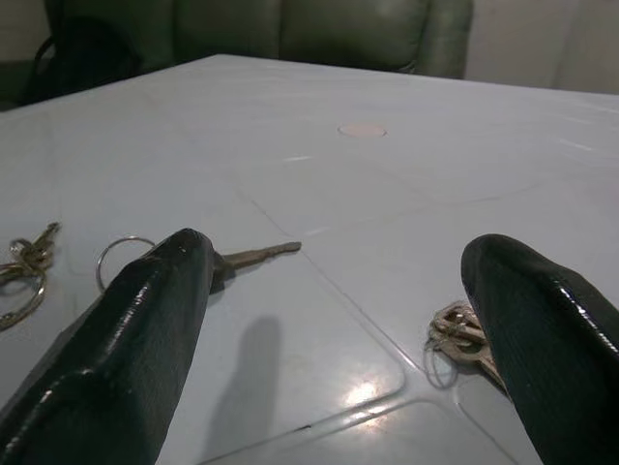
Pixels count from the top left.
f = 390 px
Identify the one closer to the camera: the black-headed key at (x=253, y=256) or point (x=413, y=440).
Closer: point (x=413, y=440)
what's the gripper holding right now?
nothing, it's empty
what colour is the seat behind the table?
the seat is a dark green.
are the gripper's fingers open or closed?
the gripper's fingers are open, with a wide gap between them.
